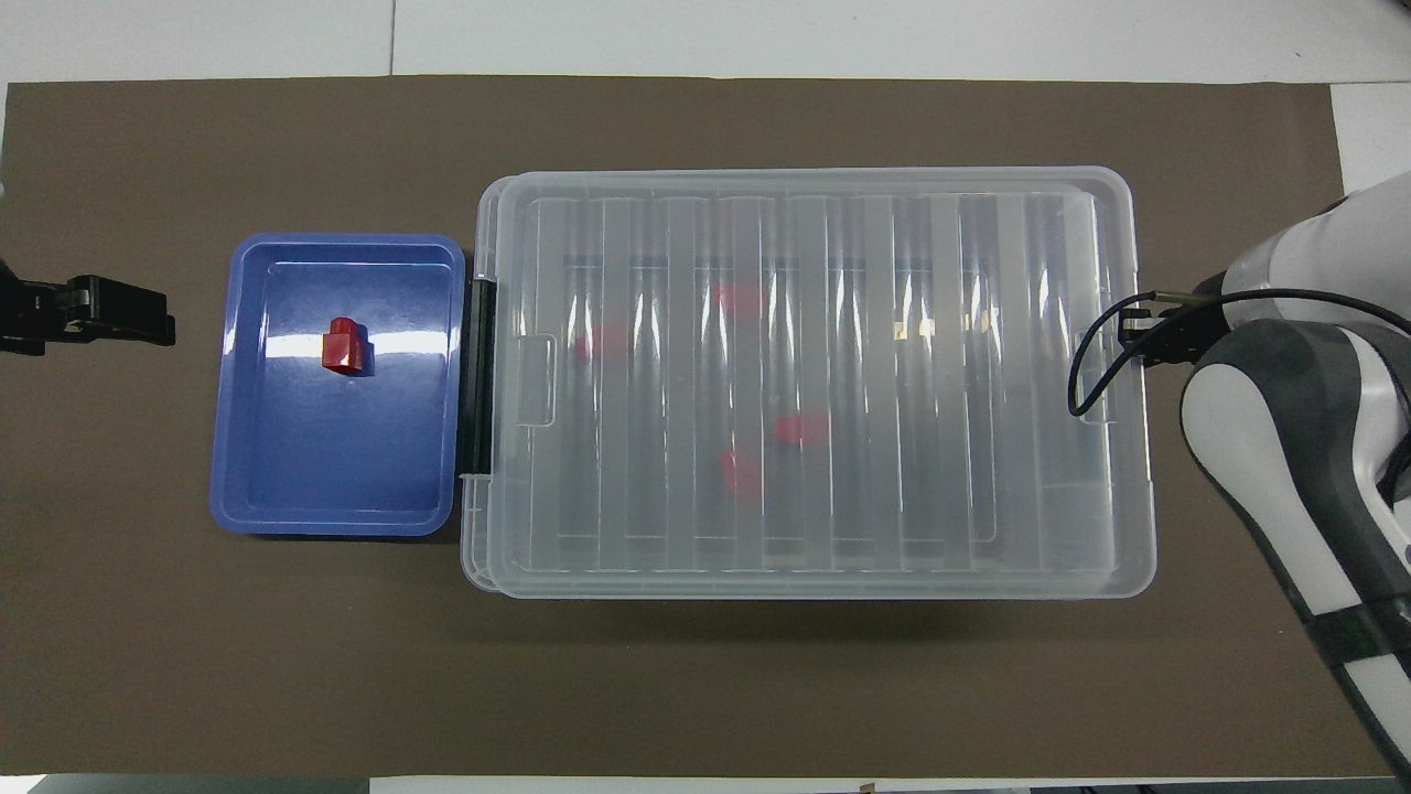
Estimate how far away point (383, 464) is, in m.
0.84
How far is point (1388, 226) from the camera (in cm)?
39.1
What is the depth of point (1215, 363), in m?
0.40
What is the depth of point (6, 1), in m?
0.92
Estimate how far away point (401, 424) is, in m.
0.85
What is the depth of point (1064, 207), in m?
0.71
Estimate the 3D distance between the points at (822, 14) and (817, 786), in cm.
88.8
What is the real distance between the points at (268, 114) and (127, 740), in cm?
71.7
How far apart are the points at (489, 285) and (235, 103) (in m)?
0.49
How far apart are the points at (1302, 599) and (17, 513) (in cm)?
116.2
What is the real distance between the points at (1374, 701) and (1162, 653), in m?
0.54
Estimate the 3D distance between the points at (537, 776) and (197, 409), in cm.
55.8
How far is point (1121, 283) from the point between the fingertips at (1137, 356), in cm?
7.2
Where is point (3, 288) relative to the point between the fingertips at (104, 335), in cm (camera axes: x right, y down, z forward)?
4.1, -1.6, -12.0
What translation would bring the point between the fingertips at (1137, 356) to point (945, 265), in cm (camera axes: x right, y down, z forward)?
-18.0, -8.4, -0.7
